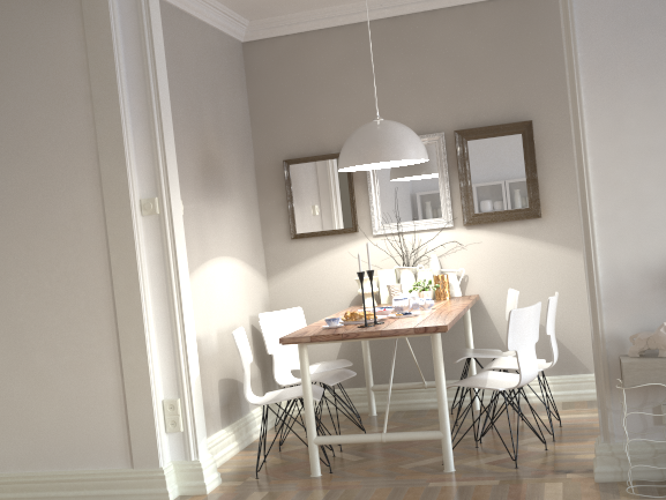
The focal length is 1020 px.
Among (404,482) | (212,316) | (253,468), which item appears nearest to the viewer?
(404,482)

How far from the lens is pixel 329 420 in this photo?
22.7ft

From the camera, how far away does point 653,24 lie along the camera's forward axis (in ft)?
15.3

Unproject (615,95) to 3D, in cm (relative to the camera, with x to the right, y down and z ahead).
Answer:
(125, -68, 469)

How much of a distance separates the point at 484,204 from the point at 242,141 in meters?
1.68

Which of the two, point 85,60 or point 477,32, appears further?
point 477,32

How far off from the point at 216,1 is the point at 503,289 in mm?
2651

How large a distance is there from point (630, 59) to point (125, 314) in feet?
8.70

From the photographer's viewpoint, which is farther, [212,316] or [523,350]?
[212,316]

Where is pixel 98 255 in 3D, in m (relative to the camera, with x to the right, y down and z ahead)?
(-1.19, 0.03, 5.11)

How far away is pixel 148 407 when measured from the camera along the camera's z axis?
16.6 feet

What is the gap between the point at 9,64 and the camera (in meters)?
5.18

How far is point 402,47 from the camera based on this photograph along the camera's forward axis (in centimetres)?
702

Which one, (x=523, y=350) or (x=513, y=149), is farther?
(x=513, y=149)

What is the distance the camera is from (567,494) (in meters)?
4.55

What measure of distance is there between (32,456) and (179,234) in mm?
1400

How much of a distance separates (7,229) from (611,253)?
2.98m

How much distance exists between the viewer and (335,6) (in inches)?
276

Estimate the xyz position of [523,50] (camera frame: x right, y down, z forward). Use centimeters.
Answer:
(123, -130, 686)

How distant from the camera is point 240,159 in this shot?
22.8 ft

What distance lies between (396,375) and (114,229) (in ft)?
8.92

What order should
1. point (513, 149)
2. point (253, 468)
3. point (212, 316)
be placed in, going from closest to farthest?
point (253, 468)
point (212, 316)
point (513, 149)

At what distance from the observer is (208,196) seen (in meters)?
6.21
